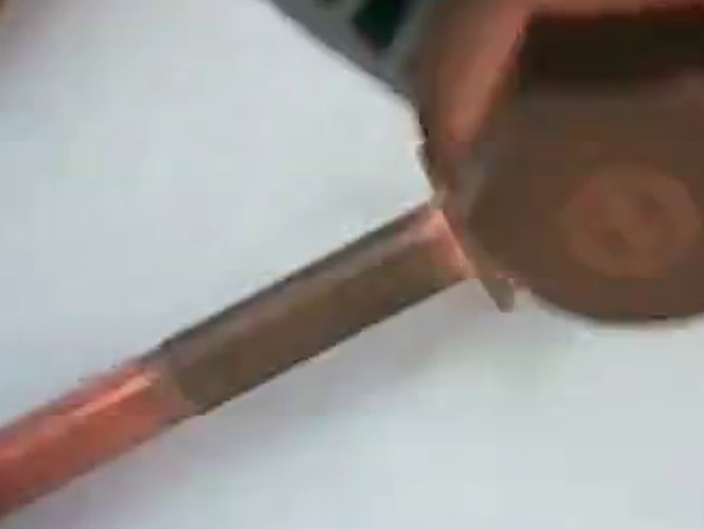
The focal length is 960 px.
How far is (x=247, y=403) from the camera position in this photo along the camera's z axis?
10.18 inches

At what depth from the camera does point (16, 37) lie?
0.805 ft

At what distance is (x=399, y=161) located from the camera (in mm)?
249

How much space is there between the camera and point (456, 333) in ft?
0.835

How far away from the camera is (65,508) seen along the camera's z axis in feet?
0.846

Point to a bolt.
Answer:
[640, 114]

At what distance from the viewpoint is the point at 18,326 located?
253mm
